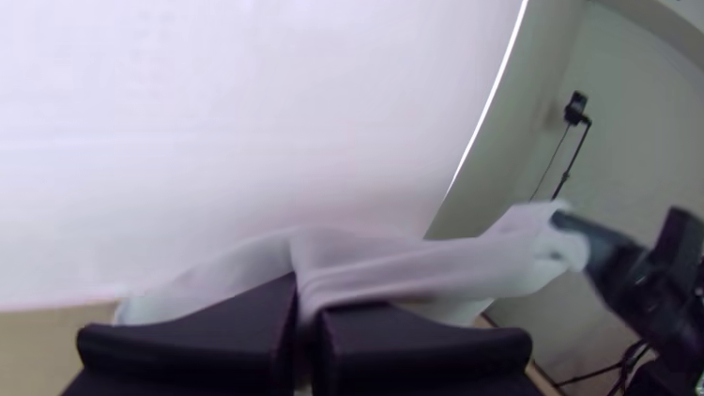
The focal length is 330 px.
<question>camera-to-surface at column 141, row 37 minus camera-to-surface at column 53, row 15?</question>
<answer>8.1 centimeters.</answer>
<question>camera-to-surface at column 566, row 285 minus camera-to-surface at column 158, row 79?</question>
<answer>128.9 centimeters.</answer>
<question>camera-to-surface at column 537, row 128 minus camera-to-surface at column 94, row 312?</question>
<answer>118.2 centimeters.</answer>
<question>Distance between the surface at column 158, row 79 and the surface at column 141, row 37 please</question>
<answer>5.2 centimeters.</answer>
<question>What is the distance between the camera and the surface at column 541, row 175?</question>
<answer>165.5 centimeters.</answer>
<question>Estimate how far the surface at column 537, row 128 lies from the surface at column 53, row 15 in the physical scene.</question>
<answer>184.6 centimeters.</answer>
